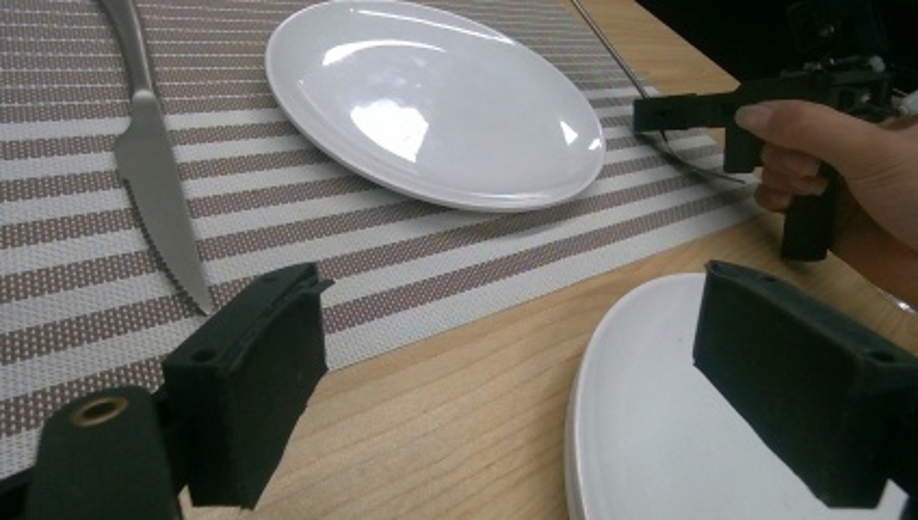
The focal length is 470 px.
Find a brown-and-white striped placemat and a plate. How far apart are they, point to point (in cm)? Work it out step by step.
Brown-and-white striped placemat: pixel (431, 265), depth ~ 20.9 cm
Plate: pixel (425, 100), depth ~ 28.4 cm
Difference across the image ~ 9.9 cm
Depth difference = 28.4 - 20.9 = 7.5 cm
Straight-line distance = sqrt(difference across the image**2 + depth difference**2) = sqrt(9.9**2 + 7.5**2) = 12.4 cm
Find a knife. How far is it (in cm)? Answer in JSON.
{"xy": [148, 167], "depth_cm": 19.1}
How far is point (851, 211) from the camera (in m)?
0.274
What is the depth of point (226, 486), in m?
0.065
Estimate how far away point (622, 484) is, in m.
0.157
